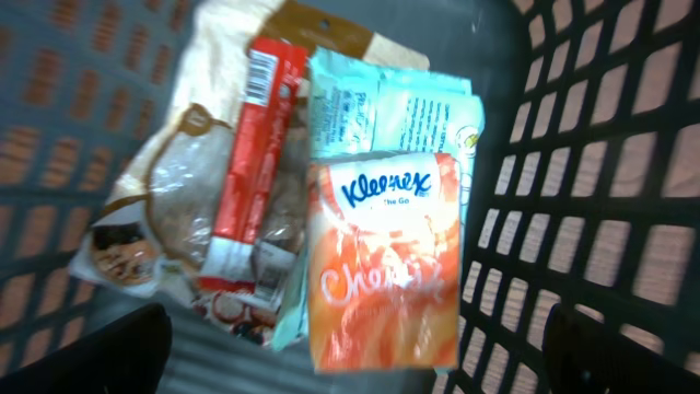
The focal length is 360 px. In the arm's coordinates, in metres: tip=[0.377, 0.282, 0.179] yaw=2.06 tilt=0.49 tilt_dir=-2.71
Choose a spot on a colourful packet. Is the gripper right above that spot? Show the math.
Colourful packet: at (385, 226)
Spot straight below the gripper: (345, 300)
Gap right in the picture ≈ 0.013 m
Gap up in the picture ≈ 0.025 m
Picture right, in the arm's axes = (cos(yaw), sin(yaw)) = (cos(2.06), sin(2.06)) = (-0.470, 0.883)
Picture up, in the arm's axes = (-sin(yaw), cos(yaw)) = (-0.883, -0.470)
Move = gap right × picture right + gap up × picture up = 0.013 × (-0.470, 0.883) + 0.025 × (-0.883, -0.470) = (-0.028, 0.000) m
New position = tip + move = (0.377, 0.282) + (-0.028, 0.000) = (0.349, 0.282) m
Length of the move = √((-0.028)² + 0.000²) = 0.028 m
Lined up (within 0.02 m)? 0.028 ≥ 0.02, so no
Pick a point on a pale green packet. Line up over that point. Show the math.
Pale green packet: at (383, 108)
Spot straight below the gripper: (345, 300)
Gap right in the picture ≈ 0.014 m
Gap up in the picture ≈ 0.069 m
Picture right, in the arm's axes = (cos(yaw), sin(yaw)) = (cos(2.06), sin(2.06)) = (-0.470, 0.883)
Picture up, in the arm's axes = (-sin(yaw), cos(yaw)) = (-0.883, -0.470)
Move = gap right × picture right + gap up × picture up = 0.014 × (-0.470, 0.883) + 0.069 × (-0.883, -0.470) = (-0.068, -0.020) m
New position = tip + move = (0.377, 0.282) + (-0.068, -0.020) = (0.309, 0.262) m
Length of the move = √((-0.068)² + (-0.020)²) = 0.071 m
Already lined up (within 0.02 m)? 0.071 ≥ 0.02, so no
